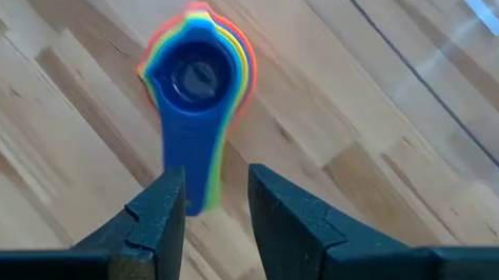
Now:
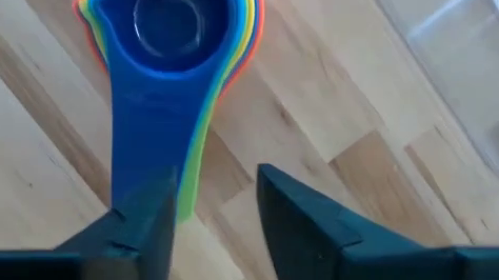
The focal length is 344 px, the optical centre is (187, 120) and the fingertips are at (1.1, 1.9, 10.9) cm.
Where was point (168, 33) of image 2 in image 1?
[195, 87]
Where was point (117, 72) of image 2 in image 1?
[164, 113]
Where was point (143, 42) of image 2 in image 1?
[180, 93]
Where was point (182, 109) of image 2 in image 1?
[204, 134]
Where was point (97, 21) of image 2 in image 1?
[150, 83]
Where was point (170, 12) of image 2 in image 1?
[195, 74]
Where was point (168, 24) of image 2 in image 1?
[195, 81]
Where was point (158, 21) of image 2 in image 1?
[188, 80]
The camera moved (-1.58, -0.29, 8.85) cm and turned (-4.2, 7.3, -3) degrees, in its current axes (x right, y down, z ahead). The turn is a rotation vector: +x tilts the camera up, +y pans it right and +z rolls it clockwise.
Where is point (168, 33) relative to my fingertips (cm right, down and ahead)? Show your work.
Match in image 1: (195, 87)
Lens distortion: small
With the camera's turn undone = (195, 87) rotated by (4.2, -7.3, 3) degrees = (153, 60)
Parallax in y = 60 − 33 = 27 px
Pixels from centre = 60 − 120 = -60 px
Depth = (focal length × move down − pixels from centre × move ahead) / parallax = (344 × (-0.29) − (-60) × 8.85) / 27 = (-99.76 − (-531)) / 27 = 431.24 / 27 = 16.0 cm
Right of the camera = (x − centre x) × depth / focal length = (168 − 187) × 16.0 / 344 = -0.9 cm
Down from the camera = (y − centre y) × depth / focal length = (33 − 120) × 16.0 / 344 = -4.0 cm
From the fingertips = (right, down, depth) − fingertips = (-0.9, -4.0, 16.0) − (1.1, 1.9, 10.9) = (-2.0, -5.9, 5.1) cm
Between the fingers? no
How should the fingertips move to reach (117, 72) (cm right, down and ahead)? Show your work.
Match in image 1: (164, 113)
Lens distortion: small, but the shift is too small to rely on once the turn is undone
Depth by eye ≈ 14.8 cm
Right of the camera = (x − centre x) × depth / focal length = (117 − 187) × 14.8 / 344 = -3.0 cm
Down from the camera = (y − centre y) × depth / focal length = (72 − 120) × 14.8 / 344 = -2.1 cm
From the fingertips = (right, down, depth) − fingertips = (-3.0, -2.1, 14.8) − (1.1, 1.9, 10.9) = (-4.1, -4.0, 3.9) cm
Between the fingers? no
